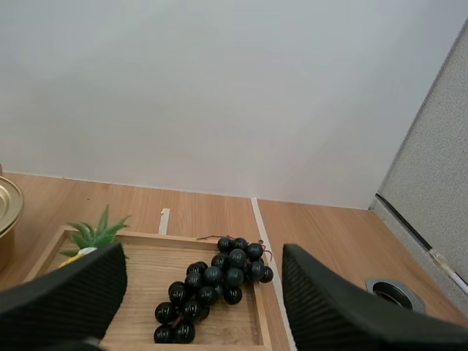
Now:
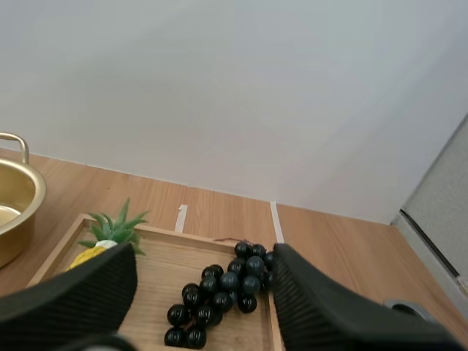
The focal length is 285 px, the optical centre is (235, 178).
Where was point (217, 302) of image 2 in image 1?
[202, 296]
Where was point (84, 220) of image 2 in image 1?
[65, 231]
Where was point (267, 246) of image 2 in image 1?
[249, 239]
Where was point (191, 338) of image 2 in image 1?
[179, 333]
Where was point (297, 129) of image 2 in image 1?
[270, 124]
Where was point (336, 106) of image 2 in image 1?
[303, 99]
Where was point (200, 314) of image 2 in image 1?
[187, 309]
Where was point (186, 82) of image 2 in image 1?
[156, 87]
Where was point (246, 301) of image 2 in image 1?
[231, 293]
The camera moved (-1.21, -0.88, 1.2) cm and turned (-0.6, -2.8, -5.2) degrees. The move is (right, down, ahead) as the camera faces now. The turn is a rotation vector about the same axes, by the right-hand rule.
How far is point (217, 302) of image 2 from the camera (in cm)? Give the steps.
Same point in image 1: (202, 296)
Lens distortion: small
Without the rotation = (202, 296) rotated by (0.6, 2.8, 5.2) degrees = (206, 289)
Disparity in y = 289 − 302 = -13 px
Pixels from centre = 289 − 178 = 111 px
Depth = (focal length × move down − pixels from centre × move ahead) ÷ disparity = (285 × (-0.88) − 111 × 1.2) ÷ (-13) = (-250.8 − 133.2) ÷ (-13) = -384 ÷ (-13) = 29.5 cm
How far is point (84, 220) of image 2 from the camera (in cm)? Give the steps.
Same point in image 1: (65, 231)
Lens distortion: small
Without the rotation = (65, 231) rotated by (0.6, 2.8, 5.2) degrees = (80, 212)
Disparity in y = 212 − 220 = -8 px, too small to triangulate
Depth by eye ≈ 37.0 cm
